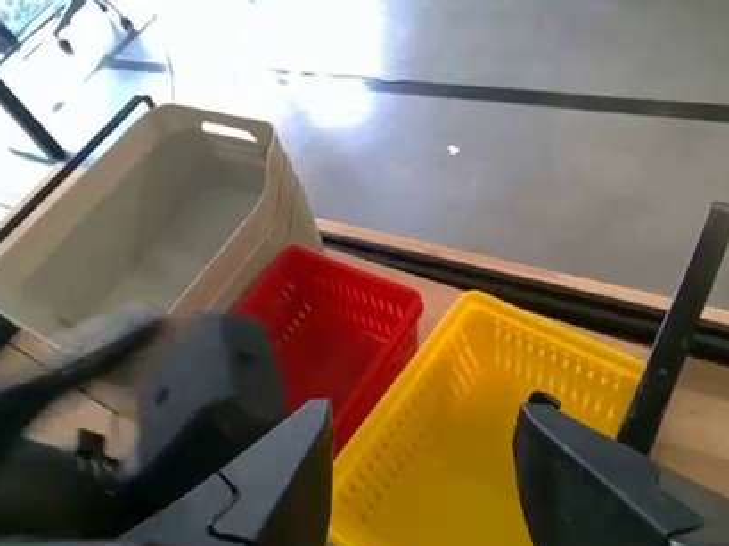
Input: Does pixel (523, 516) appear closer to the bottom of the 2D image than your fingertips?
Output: Yep
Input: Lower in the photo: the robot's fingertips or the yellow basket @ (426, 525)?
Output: The yellow basket @ (426, 525)
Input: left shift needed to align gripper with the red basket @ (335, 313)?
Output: Yep
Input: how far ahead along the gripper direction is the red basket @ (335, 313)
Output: 31.1 centimeters
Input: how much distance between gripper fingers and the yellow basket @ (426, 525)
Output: 27.6 centimeters
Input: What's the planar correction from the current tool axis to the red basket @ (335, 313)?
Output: Left by 4.0 centimeters, then down by 8.8 centimeters
